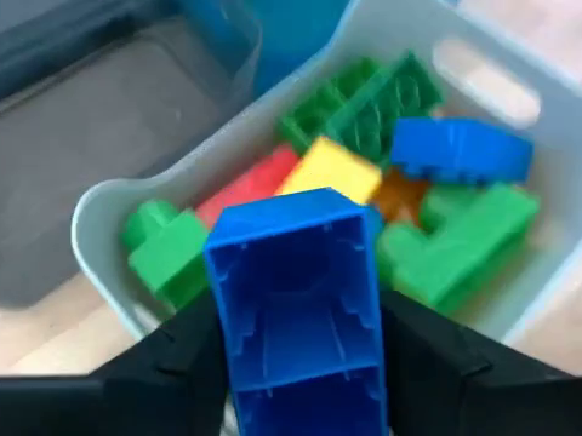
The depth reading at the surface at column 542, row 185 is 198 mm.
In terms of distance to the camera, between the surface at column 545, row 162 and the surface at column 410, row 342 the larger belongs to the surface at column 545, row 162.
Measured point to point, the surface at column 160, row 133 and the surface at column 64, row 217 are 76 mm apart.
